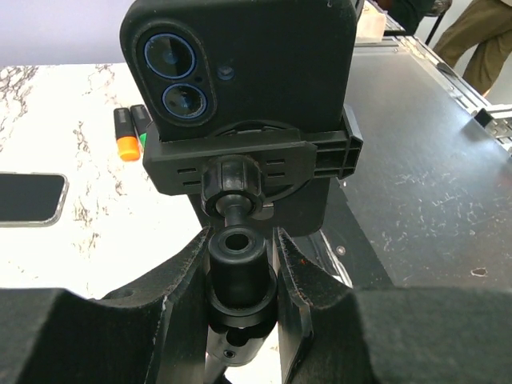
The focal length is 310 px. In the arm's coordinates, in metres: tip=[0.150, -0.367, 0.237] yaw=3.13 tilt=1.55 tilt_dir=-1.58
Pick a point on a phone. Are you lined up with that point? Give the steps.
Phone: pixel (33, 198)
Spot straight below the gripper: (244, 235)
Gap right in the picture ~ -0.242 m
Gap up in the picture ~ 0.153 m
Picture right, in the arm's axes = (cos(yaw), sin(yaw)) = (cos(3.13), sin(3.13)) = (-1.000, 0.012)
Picture up, in the arm's axes = (-sin(yaw), cos(yaw)) = (-0.012, -1.000)
Move = gap right * picture right + gap up * picture up = -0.242 * (-1.000, 0.012) + 0.153 * (-0.012, -1.000) = (0.240, -0.156) m
Target = tip + move = (0.150, -0.367) + (0.240, -0.156) = (0.390, -0.523) m
Distance to move = sqrt(0.240**2 + (-0.156)**2) = 0.286 m
Lined up (within 0.02 m)? 0.286 >= 0.02, so no
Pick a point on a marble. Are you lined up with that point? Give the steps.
Marble: pixel (118, 228)
Spot straight below the gripper: (244, 235)
Gap right in the picture ~ -0.138 m
Gap up in the picture ~ 0.128 m
Picture right, in the arm's axes = (cos(yaw), sin(yaw)) = (cos(3.13), sin(3.13)) = (-1.000, 0.012)
Picture up, in the arm's axes = (-sin(yaw), cos(yaw)) = (-0.012, -1.000)
Move = gap right * picture right + gap up * picture up = -0.138 * (-1.000, 0.012) + 0.128 * (-0.012, -1.000) = (0.136, -0.130) m
Target = tip + move = (0.150, -0.367) + (0.136, -0.130) = (0.286, -0.497) m
Distance to move = sqrt(0.136**2 + (-0.130)**2) = 0.188 m
Lined up (within 0.02 m)? 0.188 >= 0.02, so no
